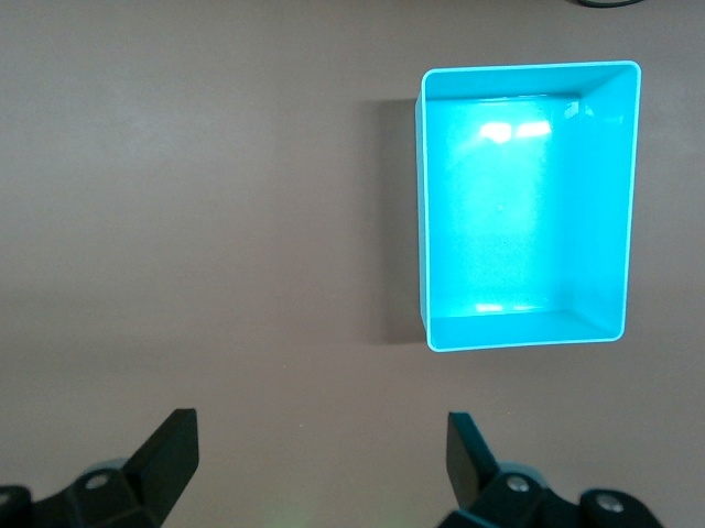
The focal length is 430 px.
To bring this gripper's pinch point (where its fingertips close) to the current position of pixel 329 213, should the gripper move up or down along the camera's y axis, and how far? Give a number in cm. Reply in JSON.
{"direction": "up", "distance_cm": 13.1}

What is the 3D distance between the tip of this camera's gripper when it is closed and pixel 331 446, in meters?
0.528

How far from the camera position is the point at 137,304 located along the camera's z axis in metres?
0.599

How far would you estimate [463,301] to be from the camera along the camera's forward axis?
61.4 cm

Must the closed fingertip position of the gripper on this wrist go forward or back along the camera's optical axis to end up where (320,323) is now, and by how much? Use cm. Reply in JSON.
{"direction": "forward", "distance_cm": 44.8}

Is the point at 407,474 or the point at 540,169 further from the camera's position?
the point at 407,474

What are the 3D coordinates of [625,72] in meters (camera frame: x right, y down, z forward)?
(0.311, -0.224, 0.487)

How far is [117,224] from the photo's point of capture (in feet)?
1.900

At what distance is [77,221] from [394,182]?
43.6 cm

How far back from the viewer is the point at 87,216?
576mm

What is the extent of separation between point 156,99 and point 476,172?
43.5 cm

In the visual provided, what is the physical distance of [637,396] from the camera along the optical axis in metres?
0.646

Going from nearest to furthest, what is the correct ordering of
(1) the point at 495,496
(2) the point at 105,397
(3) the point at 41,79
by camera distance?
(1) the point at 495,496, (3) the point at 41,79, (2) the point at 105,397

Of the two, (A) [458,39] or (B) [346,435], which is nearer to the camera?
(A) [458,39]

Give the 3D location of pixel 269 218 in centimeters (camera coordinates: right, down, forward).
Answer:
(-11.7, -6.5, 58.3)

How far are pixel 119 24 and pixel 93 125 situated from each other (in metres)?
0.132

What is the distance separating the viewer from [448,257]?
0.602 metres

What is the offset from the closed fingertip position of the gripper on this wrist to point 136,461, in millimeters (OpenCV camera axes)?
(-49, -6, -48)

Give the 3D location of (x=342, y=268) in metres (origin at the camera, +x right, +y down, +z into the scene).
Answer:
(-0.019, 0.005, 0.599)

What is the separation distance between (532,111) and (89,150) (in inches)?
23.37

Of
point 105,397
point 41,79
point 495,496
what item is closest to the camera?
point 495,496

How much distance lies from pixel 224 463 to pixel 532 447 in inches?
18.71

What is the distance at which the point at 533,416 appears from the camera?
0.647 metres

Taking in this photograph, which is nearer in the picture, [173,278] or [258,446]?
[173,278]

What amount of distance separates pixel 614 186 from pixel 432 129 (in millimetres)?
236

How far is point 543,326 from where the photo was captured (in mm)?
571

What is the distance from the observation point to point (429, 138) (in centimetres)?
57.3
